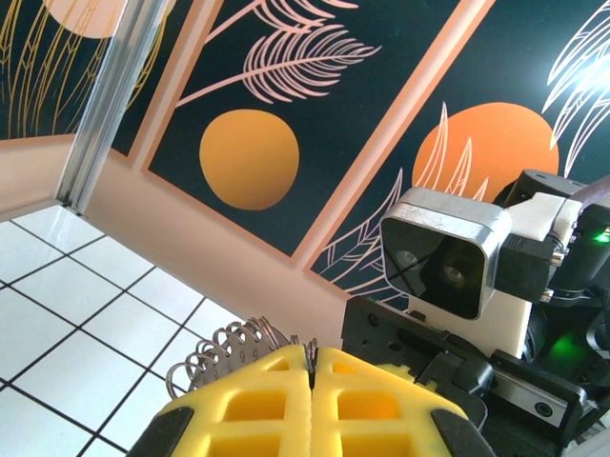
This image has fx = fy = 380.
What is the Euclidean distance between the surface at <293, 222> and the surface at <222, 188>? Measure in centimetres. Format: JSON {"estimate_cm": 14.1}
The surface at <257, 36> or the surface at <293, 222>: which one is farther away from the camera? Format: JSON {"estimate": "surface at <293, 222>"}
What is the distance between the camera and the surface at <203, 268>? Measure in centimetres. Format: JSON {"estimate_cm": 73.3}
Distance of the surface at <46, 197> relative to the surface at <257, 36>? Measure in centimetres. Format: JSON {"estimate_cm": 45.9}
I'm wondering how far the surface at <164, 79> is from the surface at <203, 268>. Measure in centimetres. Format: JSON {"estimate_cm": 34.7}
